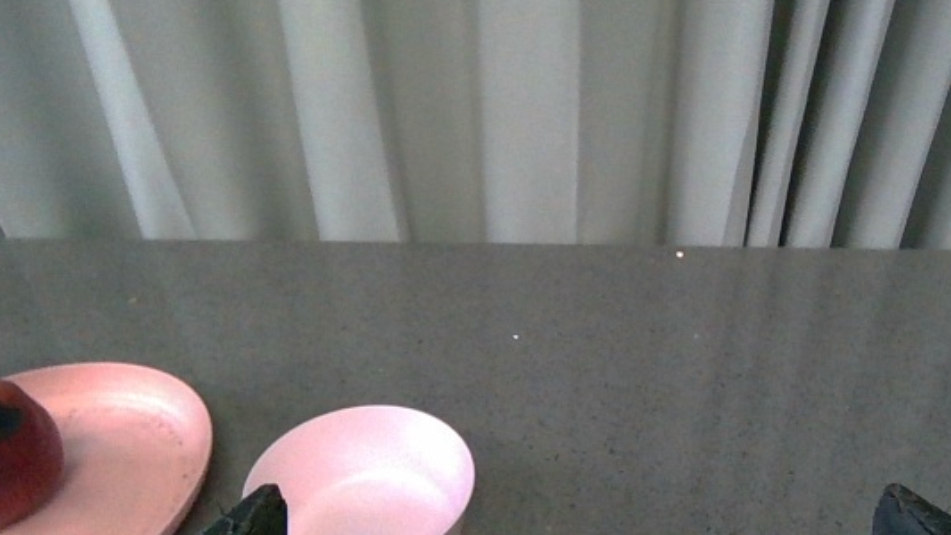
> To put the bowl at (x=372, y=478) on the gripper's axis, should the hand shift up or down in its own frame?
Down
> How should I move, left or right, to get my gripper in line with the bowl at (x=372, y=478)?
Left
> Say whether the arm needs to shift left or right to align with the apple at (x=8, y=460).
Left
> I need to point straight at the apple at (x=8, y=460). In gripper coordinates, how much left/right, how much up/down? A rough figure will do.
Left 29 cm, down 18 cm
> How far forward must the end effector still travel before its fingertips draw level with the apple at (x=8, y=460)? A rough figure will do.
23 cm
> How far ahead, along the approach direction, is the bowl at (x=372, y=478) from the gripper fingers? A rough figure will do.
26 cm
